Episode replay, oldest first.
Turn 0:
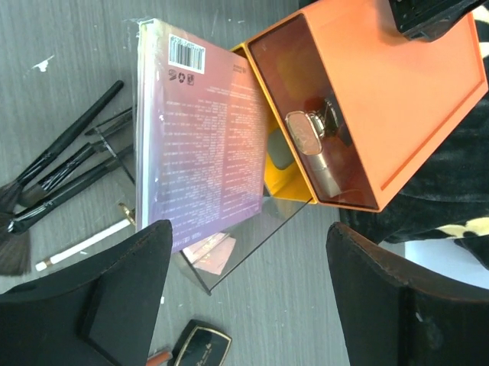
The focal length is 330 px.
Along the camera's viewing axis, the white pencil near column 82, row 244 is 34 centimetres out.
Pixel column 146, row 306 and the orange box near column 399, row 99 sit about 26 centimetres from each other.
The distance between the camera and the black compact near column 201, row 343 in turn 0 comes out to 40 centimetres.
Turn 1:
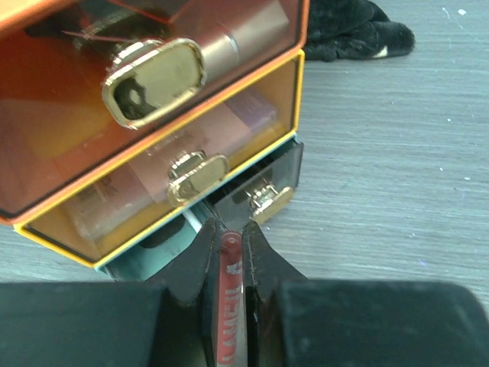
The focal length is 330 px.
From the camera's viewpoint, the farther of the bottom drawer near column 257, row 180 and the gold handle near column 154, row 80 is the bottom drawer.
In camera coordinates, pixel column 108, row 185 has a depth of 21 centimetres.
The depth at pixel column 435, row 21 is 38 centimetres.
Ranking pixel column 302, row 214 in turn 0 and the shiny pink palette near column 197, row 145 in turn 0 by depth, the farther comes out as pixel column 302, row 214 in turn 0.
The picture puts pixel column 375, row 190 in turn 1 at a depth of 29 centimetres.
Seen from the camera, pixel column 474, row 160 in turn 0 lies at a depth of 40 centimetres.
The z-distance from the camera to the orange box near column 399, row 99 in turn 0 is 27 centimetres.
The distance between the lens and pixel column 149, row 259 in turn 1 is 27 centimetres.
